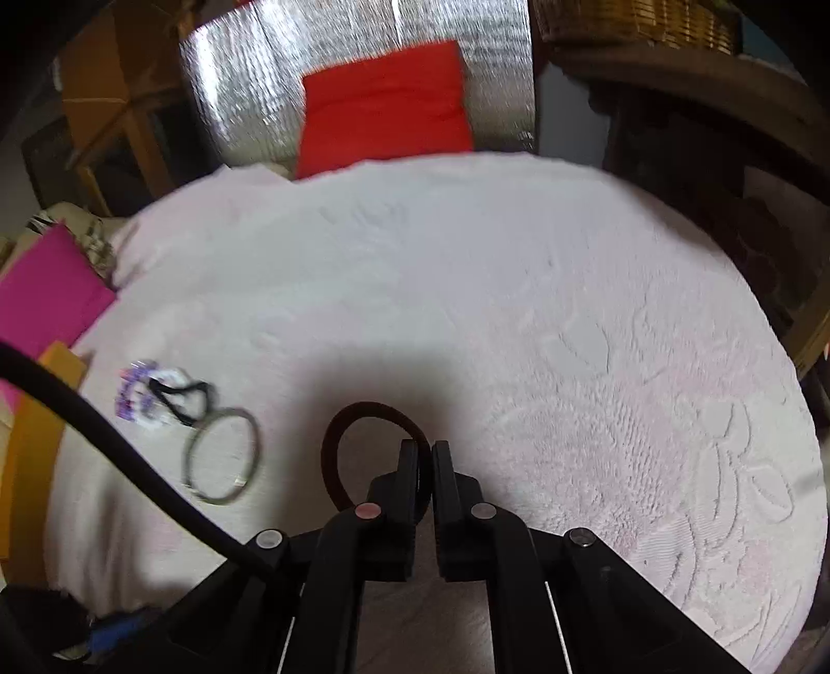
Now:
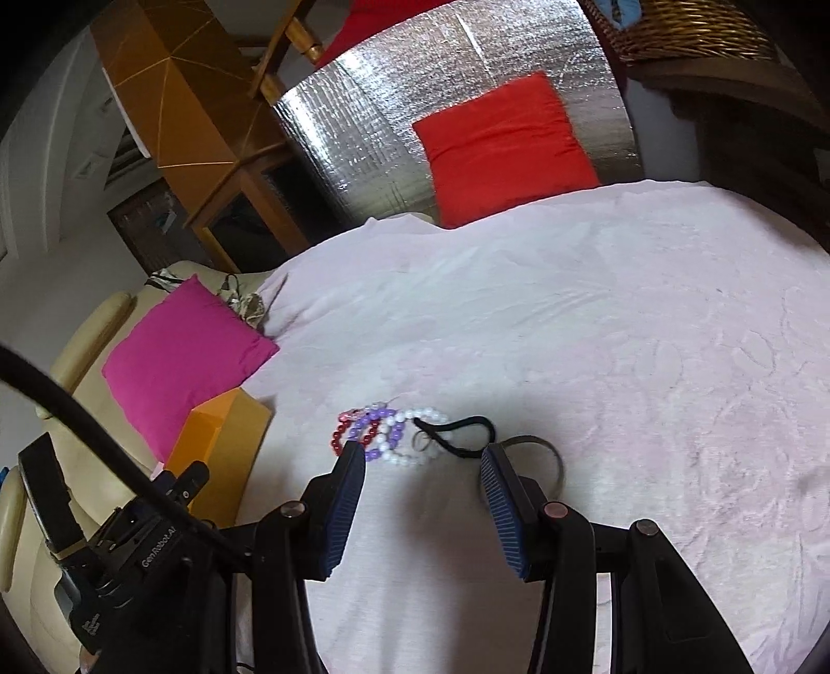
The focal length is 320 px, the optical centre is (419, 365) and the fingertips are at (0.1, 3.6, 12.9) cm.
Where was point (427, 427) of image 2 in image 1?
[160, 389]
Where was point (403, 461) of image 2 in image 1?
[145, 423]
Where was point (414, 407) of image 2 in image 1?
[169, 368]
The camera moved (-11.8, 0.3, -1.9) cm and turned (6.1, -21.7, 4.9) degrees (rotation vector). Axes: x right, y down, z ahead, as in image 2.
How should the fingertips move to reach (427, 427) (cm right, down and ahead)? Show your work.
In image 1: (160, 389)
Lens distortion: too large to triangulate
Estimated depth ≈ 27.7 cm
Right of the camera = (x − centre x) × depth / focal length = (427 − 419) × 27.7 / 320 = 0.7 cm
Down from the camera = (y − centre y) × depth / focal length = (427 − 365) × 27.7 / 320 = 5.4 cm
From the fingertips = (right, down, depth) − fingertips = (0.7, 5.4, 27.7) − (0.1, 3.6, 12.9) = (0.6, 1.8, 14.8) cm
Between the fingers? no
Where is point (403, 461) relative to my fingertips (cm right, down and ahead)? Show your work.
In image 1: (145, 423)
Lens distortion: too large to triangulate
Estimated depth ≈ 26.3 cm
Right of the camera ≈ -1.3 cm
Down from the camera ≈ 8.2 cm
From the fingertips = (right, down, depth) − fingertips = (-1.3, 8.2, 26.3) − (0.1, 3.6, 12.9) = (-1.4, 4.6, 13.4) cm
Between the fingers? no
